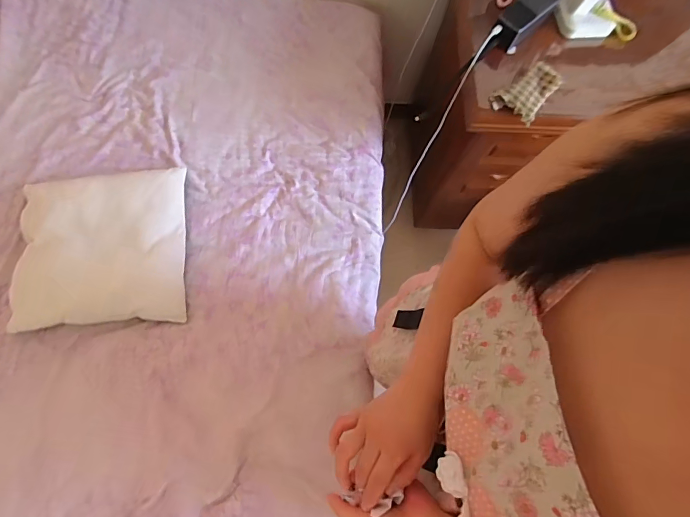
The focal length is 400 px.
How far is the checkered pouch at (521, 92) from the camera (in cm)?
69.8
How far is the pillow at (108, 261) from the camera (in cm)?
85.4
